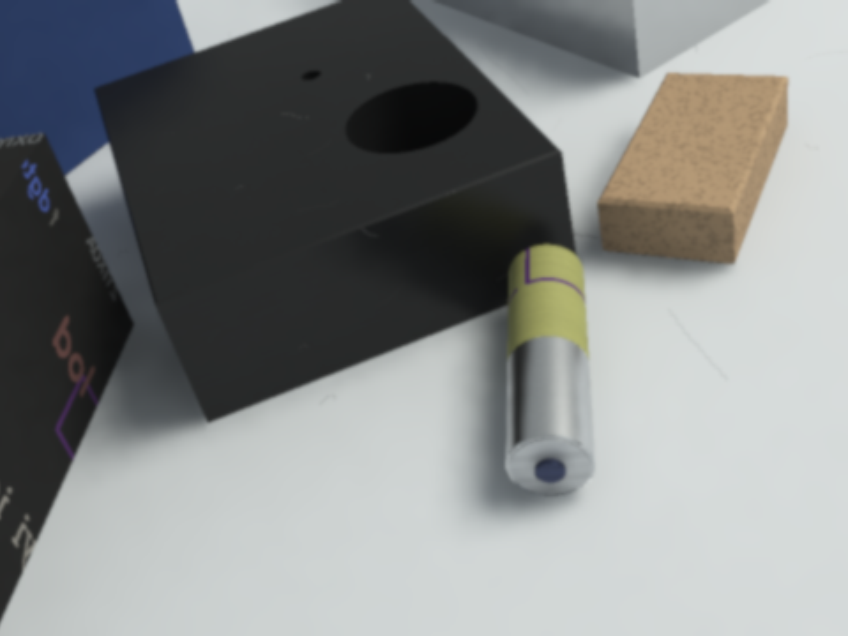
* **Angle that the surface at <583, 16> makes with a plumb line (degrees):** 0 degrees
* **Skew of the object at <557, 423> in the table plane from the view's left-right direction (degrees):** 86 degrees
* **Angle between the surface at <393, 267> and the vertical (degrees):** 0 degrees
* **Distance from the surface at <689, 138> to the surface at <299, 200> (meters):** 0.08 metres
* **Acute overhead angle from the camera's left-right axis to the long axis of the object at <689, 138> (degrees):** 65 degrees
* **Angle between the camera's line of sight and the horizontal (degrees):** 39 degrees
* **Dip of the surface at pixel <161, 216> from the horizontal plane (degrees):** 0 degrees
